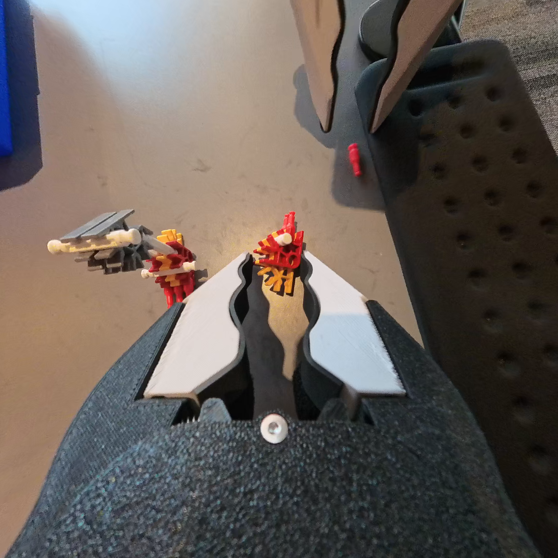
depth from camera for the spot at pixel x=186, y=246
[centimeters]

Roughly 16.0 cm from the viewpoint.

Order the spot at pixel x=488, y=157 and the spot at pixel x=498, y=426 by distance to the camera: which is closest?

The spot at pixel x=498, y=426.

So how much further back is the spot at pixel x=93, y=20 than the spot at pixel x=284, y=234, then, in centimeters?

My estimate is 6.9 cm.

How far away from the viewer does the spot at pixel x=157, y=182 sit, in centimeters?

I'd say 16.9 cm.

Camera distance of the spot at pixel x=77, y=345, in centimeters?

I'd say 15.4 cm.

Based on this photo, what's the distance between the spot at pixel x=157, y=182 and the spot at pixel x=93, y=20, in centimeters?

Roughly 16.2 cm.

What is the distance between the spot at pixel x=77, y=345 and the spot at pixel x=488, y=157, measured point to point, in centimeters?

approx 28.0 cm

Checking: how far is the spot at pixel x=498, y=426 from the spot at pixel x=284, y=234, in centimeters?

About 14.2 cm apart.

